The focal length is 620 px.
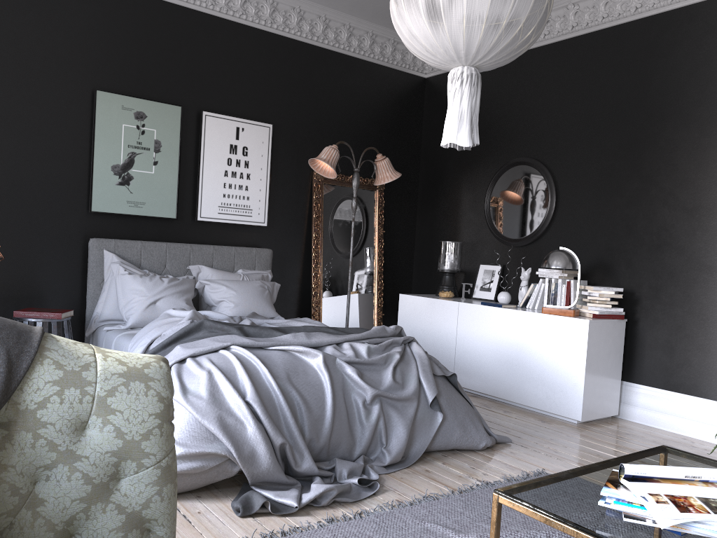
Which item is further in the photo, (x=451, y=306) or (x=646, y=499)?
(x=451, y=306)

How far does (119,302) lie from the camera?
5.18 m

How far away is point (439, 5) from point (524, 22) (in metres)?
0.39

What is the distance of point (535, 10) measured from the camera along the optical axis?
2787 mm

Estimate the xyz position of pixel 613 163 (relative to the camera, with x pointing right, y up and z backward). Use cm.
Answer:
(232, 107, -564)

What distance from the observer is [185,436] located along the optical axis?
3.20 m

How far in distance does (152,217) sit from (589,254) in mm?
4087

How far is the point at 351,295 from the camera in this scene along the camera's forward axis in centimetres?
707

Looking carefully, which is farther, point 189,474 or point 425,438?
point 425,438

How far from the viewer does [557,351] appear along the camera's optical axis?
5.30 meters

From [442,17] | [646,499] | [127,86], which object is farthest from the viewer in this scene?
[127,86]

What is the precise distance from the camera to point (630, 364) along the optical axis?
5.46m

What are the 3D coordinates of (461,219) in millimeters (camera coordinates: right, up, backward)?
(1181, 711, -7149)

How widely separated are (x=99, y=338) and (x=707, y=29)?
18.2 ft

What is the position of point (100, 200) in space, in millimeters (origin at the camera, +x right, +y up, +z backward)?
(-2279, 713, -5483)

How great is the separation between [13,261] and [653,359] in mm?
5449

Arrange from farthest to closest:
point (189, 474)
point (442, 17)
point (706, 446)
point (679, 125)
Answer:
point (679, 125) > point (706, 446) > point (189, 474) > point (442, 17)

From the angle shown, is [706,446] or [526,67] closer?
[706,446]

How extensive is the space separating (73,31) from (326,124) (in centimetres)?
264

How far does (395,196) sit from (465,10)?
15.8 feet

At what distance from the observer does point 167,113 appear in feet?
19.0

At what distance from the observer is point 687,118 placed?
16.8 ft

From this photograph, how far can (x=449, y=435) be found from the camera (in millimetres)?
4159
